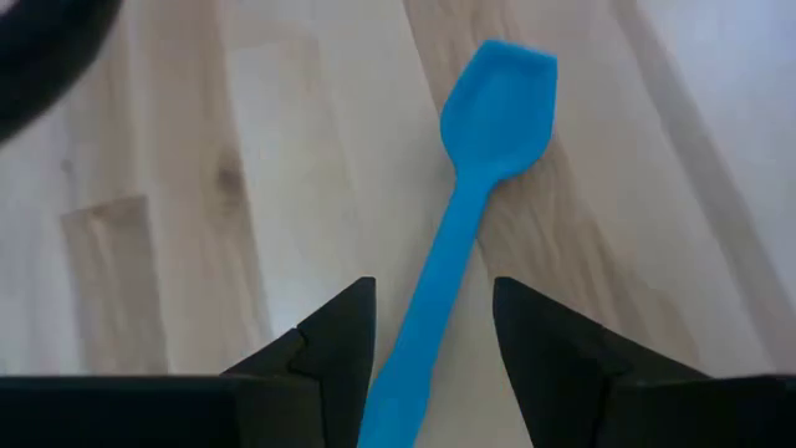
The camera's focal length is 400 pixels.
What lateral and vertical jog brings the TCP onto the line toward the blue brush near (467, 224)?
0.6 inches to the right / 0.2 inches up

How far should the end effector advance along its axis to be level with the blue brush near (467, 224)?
1.8 inches

